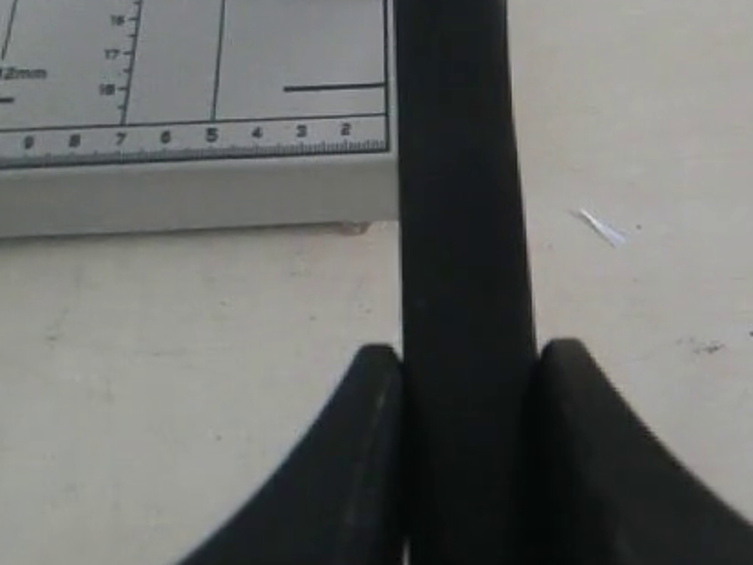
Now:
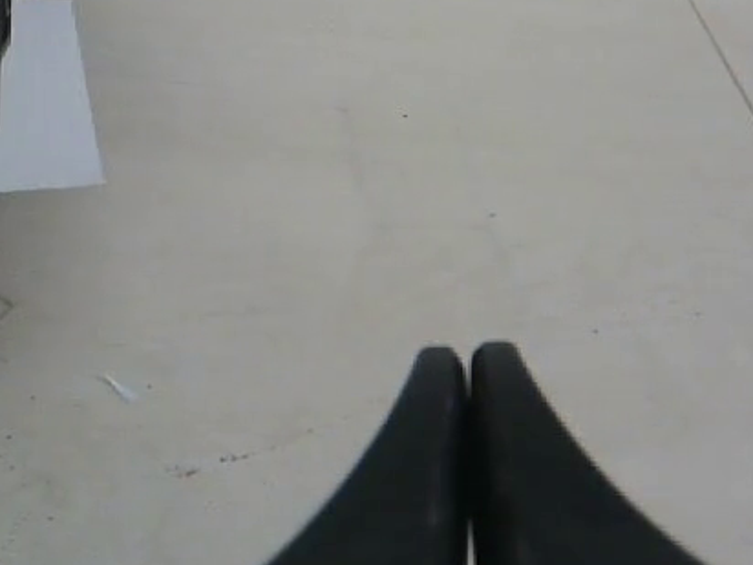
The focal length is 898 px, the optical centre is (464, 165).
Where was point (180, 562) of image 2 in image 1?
[715, 473]
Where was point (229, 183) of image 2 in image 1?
out of view
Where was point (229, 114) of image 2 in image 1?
out of view
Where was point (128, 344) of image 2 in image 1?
[603, 168]
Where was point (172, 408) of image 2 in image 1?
[672, 257]
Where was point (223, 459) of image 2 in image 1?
[752, 333]
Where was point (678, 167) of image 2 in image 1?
out of view
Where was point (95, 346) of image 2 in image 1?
[563, 170]
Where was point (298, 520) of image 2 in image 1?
out of view
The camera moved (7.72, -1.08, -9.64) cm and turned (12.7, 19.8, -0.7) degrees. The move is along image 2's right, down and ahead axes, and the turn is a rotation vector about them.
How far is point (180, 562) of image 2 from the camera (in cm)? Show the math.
In image 1: (715, 473)
Lens distortion: small
With the camera's turn undone = (715, 473) rotated by (-12.7, -19.8, 0.7) degrees = (401, 704)
Disparity in x = 401 - 180 = 221 px
Pixels from centre = 401 - 464 = -63 px
Depth = (focal length · move right - pixels from centre · move ahead) / disparity = (898 · 7.72 - (-63) · (-9.64)) / 221 = (6932.56 - 607.32) / 221 = 6325.24 / 221 = 28.6 cm
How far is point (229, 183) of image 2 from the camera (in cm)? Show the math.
In image 1: out of view, so can't triangulate
Depth ≈ 40.1 cm
